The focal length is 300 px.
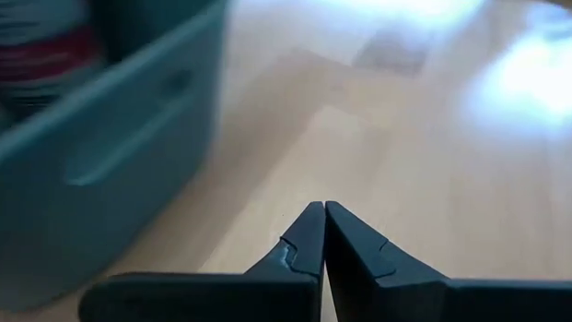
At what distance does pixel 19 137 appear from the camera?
0.204 feet

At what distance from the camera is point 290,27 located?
24.2 cm

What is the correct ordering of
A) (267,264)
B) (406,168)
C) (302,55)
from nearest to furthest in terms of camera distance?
1. (267,264)
2. (406,168)
3. (302,55)

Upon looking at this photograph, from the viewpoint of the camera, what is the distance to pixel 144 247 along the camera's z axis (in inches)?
4.82

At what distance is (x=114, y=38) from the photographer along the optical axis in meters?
0.16

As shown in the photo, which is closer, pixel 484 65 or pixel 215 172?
pixel 215 172

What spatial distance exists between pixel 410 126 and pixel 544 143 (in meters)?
0.09

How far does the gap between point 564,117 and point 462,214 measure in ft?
0.45

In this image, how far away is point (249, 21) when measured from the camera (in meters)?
0.24

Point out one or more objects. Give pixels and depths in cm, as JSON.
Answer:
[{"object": "teal tray", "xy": [100, 151], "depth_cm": 8.2}]

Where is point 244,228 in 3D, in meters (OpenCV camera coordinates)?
(-0.018, 0.030, 0.133)

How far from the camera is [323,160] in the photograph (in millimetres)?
162

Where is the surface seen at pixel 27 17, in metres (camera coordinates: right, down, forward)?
(-0.106, -0.058, 0.122)

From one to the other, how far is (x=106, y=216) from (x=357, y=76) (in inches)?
6.95

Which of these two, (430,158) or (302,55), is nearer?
(430,158)

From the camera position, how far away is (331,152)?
0.543ft

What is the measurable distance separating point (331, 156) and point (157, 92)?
99 millimetres

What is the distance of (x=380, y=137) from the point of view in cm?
17.7
